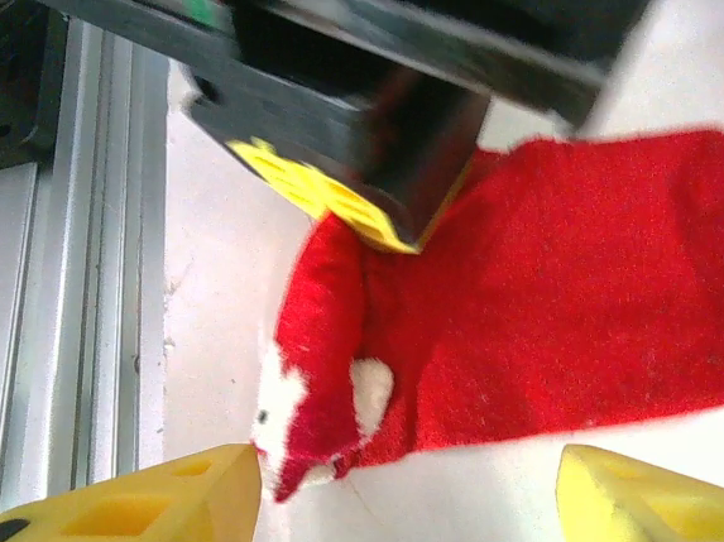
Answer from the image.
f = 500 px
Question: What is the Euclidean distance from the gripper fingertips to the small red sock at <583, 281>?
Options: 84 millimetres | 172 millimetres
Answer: 84 millimetres

